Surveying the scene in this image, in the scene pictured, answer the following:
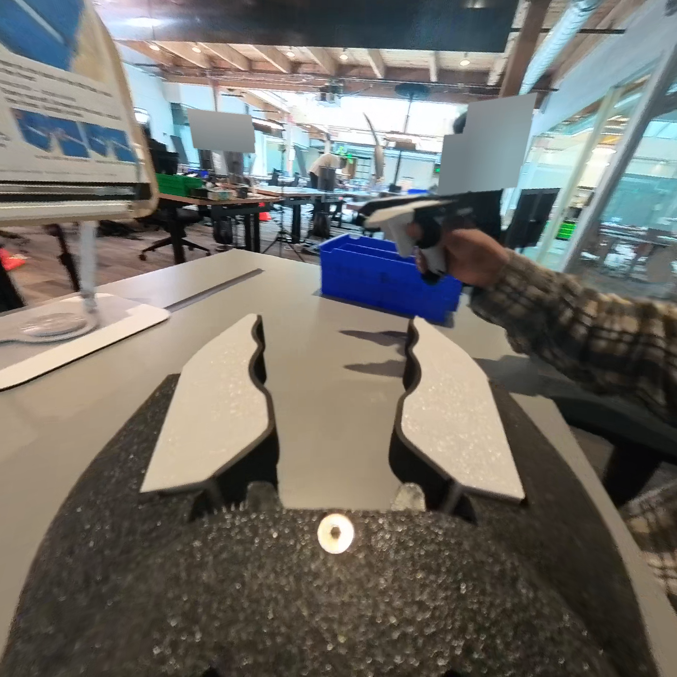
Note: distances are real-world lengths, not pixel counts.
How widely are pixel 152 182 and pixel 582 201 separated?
5250 millimetres

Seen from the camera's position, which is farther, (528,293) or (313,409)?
(528,293)

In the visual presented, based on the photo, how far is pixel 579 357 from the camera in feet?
1.195

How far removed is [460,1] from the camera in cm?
294.4

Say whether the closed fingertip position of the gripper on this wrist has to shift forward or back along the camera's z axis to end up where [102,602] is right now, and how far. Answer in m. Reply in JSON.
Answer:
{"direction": "back", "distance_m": 0.102}

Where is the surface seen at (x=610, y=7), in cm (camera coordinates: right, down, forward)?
(351.0, -426.8, 366.0)

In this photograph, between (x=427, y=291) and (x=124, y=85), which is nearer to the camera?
(x=124, y=85)

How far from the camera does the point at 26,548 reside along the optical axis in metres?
0.175

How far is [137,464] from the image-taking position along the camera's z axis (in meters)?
0.063

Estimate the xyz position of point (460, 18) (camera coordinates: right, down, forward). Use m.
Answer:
(1.293, -3.399, 3.014)

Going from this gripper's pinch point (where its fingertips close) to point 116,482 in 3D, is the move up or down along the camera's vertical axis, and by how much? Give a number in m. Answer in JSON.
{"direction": "down", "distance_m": 0.040}

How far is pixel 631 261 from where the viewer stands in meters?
2.577

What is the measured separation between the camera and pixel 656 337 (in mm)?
325

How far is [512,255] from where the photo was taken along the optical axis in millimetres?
354

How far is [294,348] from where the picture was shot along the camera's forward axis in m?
0.414

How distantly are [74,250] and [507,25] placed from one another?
5.027m

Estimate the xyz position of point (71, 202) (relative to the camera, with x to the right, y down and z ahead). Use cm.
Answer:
(-30.4, -15.5, 32.4)

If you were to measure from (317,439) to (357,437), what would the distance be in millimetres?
40

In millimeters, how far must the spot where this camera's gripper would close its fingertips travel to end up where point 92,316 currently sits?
436

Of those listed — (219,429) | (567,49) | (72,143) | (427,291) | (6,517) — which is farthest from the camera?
(567,49)

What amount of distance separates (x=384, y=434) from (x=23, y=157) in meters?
0.455

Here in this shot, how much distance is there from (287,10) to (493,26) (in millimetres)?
2421

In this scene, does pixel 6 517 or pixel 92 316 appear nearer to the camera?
pixel 6 517

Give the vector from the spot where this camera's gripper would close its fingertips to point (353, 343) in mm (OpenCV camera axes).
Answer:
(25, 18, 304)

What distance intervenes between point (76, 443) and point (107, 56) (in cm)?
45.5

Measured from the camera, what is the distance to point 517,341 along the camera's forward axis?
0.399 meters

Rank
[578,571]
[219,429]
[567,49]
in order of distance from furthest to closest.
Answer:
[567,49] > [219,429] > [578,571]
